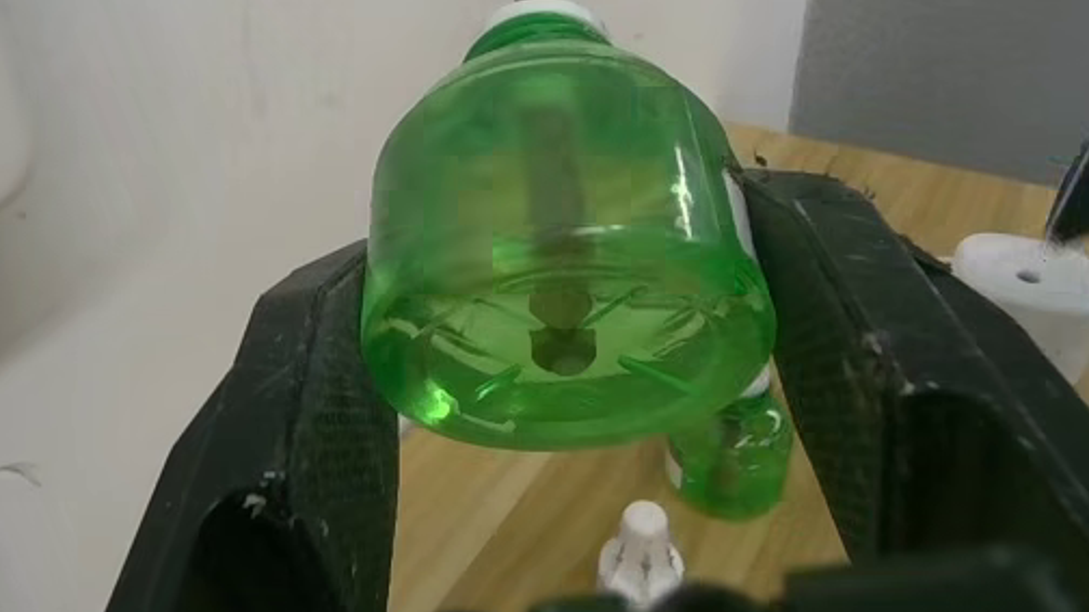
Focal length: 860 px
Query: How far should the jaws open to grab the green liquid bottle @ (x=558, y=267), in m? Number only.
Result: 0.042
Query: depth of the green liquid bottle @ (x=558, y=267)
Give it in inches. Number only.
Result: 3.0
